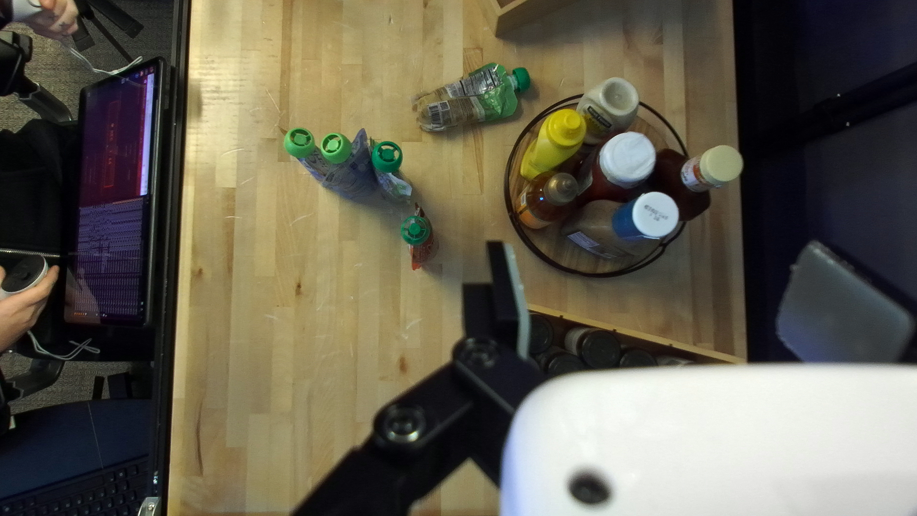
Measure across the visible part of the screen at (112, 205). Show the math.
Actual size: about 35.0 cm
Endpoints: (105, 322), (121, 77)
Size in the image = sqrt((121 - 105)^2 + (322 - 77)^2) = 246 px
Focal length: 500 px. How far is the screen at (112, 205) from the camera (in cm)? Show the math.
Depth = focal length * actual size / size in the image = 500 * 35.0 / 246 = 71.1 cm
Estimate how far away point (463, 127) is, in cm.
69.5
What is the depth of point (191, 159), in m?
0.688
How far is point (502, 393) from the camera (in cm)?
10.2
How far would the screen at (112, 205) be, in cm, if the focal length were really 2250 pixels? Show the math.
Depth = focal length * actual size / size in the image = 2250 * 35.0 / 246 = 320.1 cm
